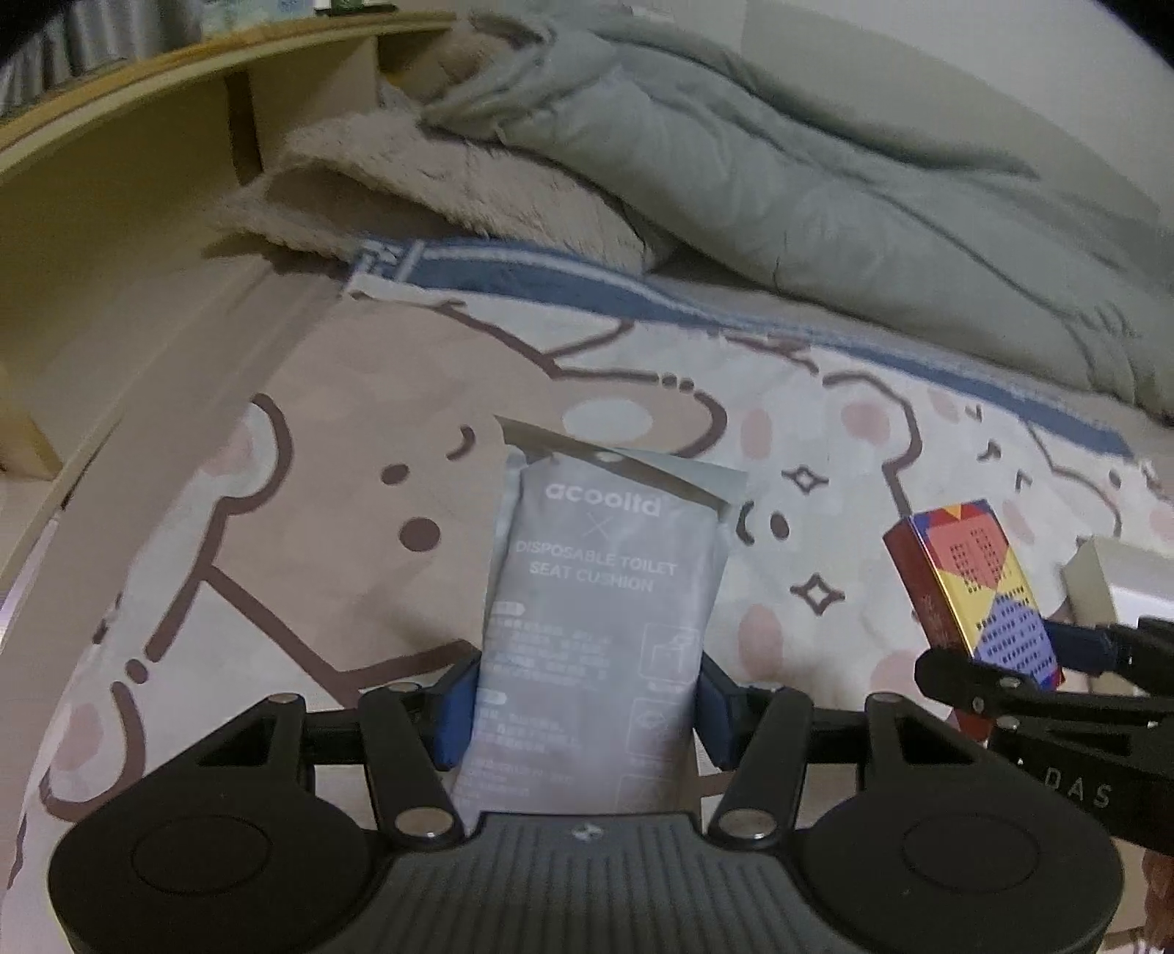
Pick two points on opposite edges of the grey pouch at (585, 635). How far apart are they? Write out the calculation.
Physical size ≈ 5.4 cm
Endpoints: (485, 622), (701, 651)
Apparent size = √((701 − 485)² + (651 − 622)²) = 218 px
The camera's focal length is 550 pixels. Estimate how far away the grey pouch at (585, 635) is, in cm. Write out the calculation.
Depth = focal length × physical size ÷ apparent size = 550 × 5.4 ÷ 218 = 13.6 cm
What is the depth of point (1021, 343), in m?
0.53
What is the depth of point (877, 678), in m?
0.28
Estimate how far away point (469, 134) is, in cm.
42.9
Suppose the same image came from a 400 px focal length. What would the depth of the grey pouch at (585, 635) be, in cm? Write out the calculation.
Depth = focal length × physical size ÷ apparent size = 400 × 5.4 ÷ 218 = 9.9 cm
